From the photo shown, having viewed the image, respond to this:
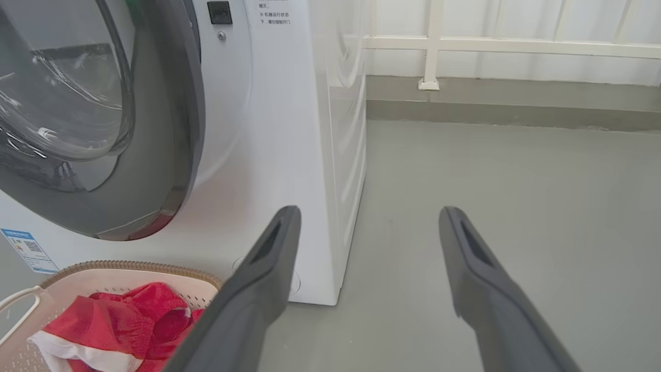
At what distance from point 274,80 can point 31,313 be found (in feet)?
1.56

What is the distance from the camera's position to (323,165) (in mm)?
425

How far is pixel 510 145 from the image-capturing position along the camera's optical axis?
1.02m

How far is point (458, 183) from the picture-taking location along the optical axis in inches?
35.02

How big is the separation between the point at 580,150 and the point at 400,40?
2.187 ft

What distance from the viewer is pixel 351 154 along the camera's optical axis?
63.1 centimetres

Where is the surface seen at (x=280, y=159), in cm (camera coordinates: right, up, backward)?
(-6.1, 3.2, -42.9)

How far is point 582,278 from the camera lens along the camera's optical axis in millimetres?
615

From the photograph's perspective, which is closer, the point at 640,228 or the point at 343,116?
the point at 343,116

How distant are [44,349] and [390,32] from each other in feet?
4.02

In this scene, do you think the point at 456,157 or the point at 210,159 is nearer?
the point at 210,159

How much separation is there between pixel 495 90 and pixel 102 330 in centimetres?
125.4

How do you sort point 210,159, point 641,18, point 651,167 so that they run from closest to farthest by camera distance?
point 210,159, point 651,167, point 641,18

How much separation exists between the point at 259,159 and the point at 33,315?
1.297ft

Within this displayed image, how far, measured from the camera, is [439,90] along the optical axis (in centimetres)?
122.4

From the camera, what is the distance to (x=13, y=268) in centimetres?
75.7

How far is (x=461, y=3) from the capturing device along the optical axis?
1149 mm

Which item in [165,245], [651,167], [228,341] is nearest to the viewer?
[228,341]

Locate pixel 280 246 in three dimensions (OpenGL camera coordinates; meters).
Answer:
(-0.013, -0.016, -0.091)

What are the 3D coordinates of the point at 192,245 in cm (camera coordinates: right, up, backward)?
(-21.1, -9.1, -55.5)

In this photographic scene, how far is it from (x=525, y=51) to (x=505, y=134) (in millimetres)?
295

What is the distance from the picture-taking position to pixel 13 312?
0.64 metres

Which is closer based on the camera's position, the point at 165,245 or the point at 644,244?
the point at 165,245
